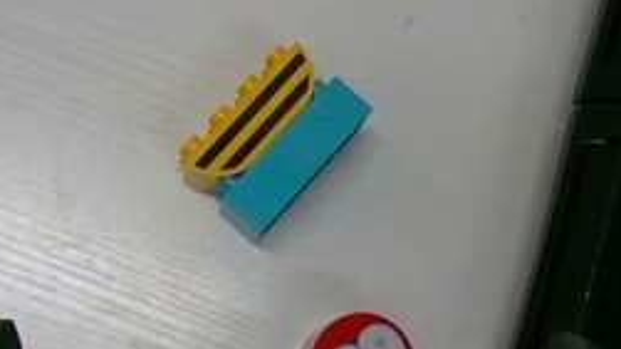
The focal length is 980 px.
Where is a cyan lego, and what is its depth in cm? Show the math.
Position in the image: (261, 194)
Edges: (232, 221), (351, 89)
Apparent size = sqrt((351 - 232)**2 + (221 - 89)**2) = 178 px
Actual size ~ 6.6 cm
Depth = focal length * actual size / apparent size = 980 * 6.6 / 178 = 36.3 cm
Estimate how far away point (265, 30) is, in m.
0.39
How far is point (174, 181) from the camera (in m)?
0.38
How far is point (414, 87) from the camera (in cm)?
40.0
